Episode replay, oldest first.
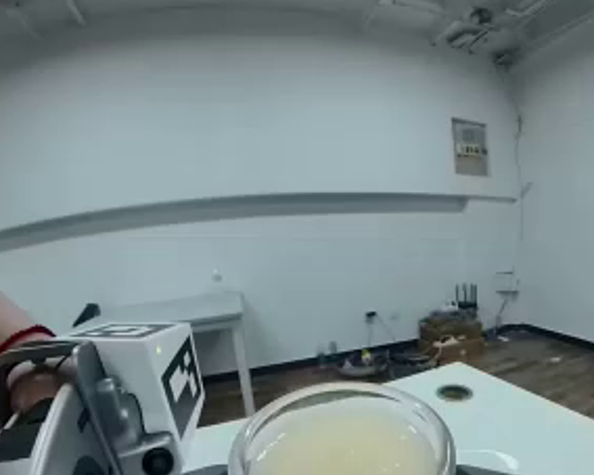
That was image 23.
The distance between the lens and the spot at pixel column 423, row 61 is 2.56 metres.
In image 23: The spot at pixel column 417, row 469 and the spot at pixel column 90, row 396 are 0.17 metres apart.
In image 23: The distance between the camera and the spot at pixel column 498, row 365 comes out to 1.96 metres.
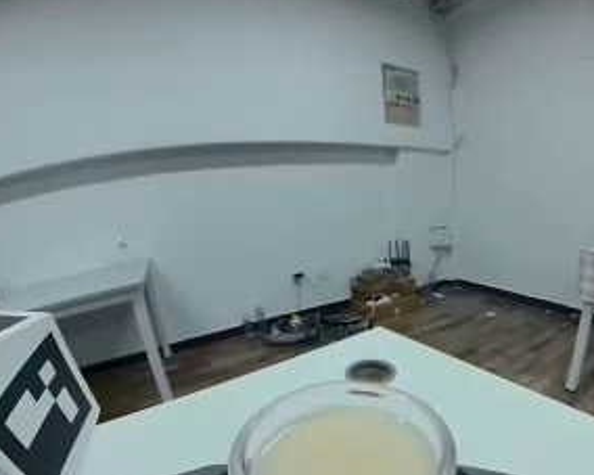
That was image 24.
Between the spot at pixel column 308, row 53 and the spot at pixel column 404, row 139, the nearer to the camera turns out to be the spot at pixel column 308, row 53.
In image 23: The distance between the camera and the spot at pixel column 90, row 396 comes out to 0.14 metres.
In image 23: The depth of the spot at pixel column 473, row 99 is 2.63 metres.
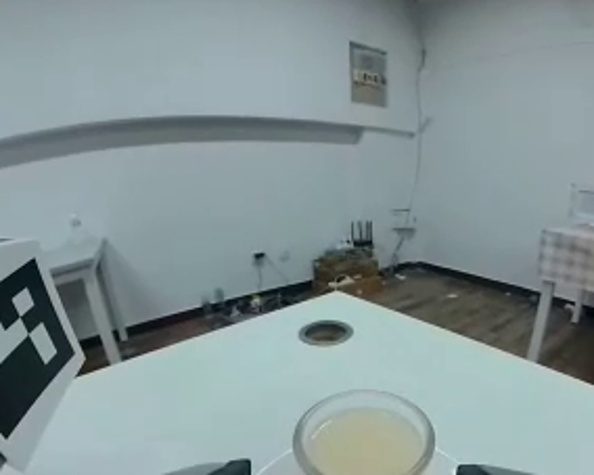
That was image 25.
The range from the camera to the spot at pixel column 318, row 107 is 2.40 metres.
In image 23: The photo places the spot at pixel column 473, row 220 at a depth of 2.61 metres.
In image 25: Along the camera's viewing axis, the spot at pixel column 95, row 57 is 1.70 metres out.
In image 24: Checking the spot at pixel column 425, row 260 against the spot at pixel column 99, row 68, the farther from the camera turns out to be the spot at pixel column 425, row 260.
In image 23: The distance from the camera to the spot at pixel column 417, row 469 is 0.06 metres.
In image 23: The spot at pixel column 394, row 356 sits 2.27 metres from the camera.
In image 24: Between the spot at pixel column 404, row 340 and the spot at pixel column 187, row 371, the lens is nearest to the spot at pixel column 404, row 340.
